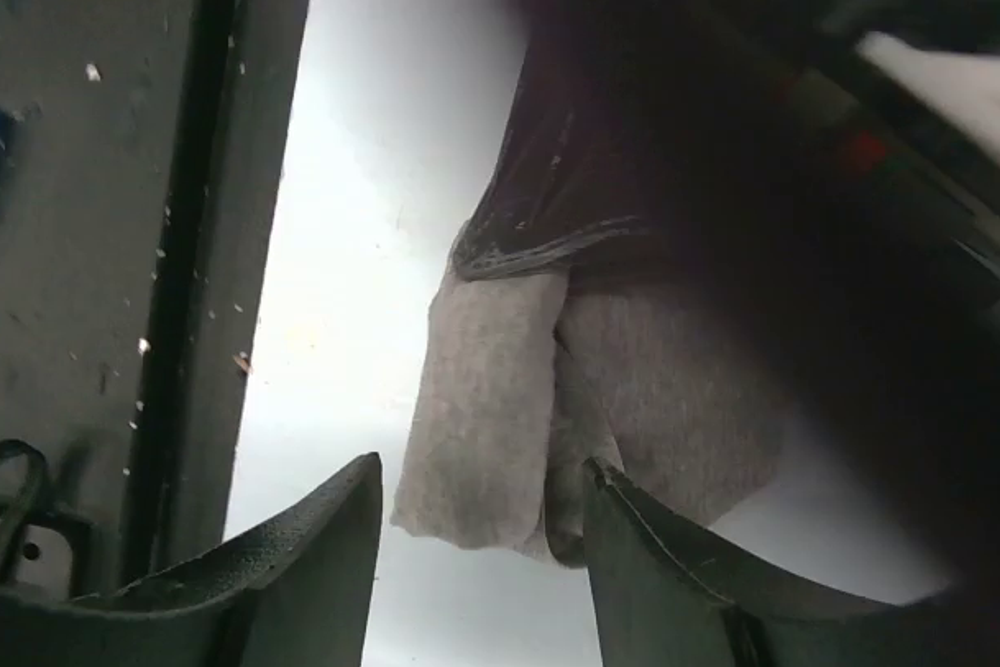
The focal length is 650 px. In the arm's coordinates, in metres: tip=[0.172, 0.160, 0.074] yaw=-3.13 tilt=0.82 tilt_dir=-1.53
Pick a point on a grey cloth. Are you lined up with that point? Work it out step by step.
Grey cloth: at (545, 377)
Where the gripper would land, going straight down: (484, 452)
Offset right in the image ≈ 0.017 m
Offset up in the image ≈ 0.021 m
Image right, in the arm's axes = (cos(yaw), sin(yaw)) = (cos(-3.13), sin(-3.13)) = (-1.000, -0.012)
Image up, in the arm's axes = (-sin(yaw), cos(yaw)) = (0.012, -1.000)
Move = offset right × image right + offset up × image up = 0.017 × (-1.000, -0.012) + 0.021 × (0.012, -1.000) = (-0.017, -0.021) m
New position = tip + move = (0.172, 0.160) + (-0.017, -0.021) = (0.155, 0.139) m
Distance to move = √((-0.017)² + (-0.021)²) = 0.027 m
Lined up (within 0.02 m)? 0.027 ≥ 0.02, so no
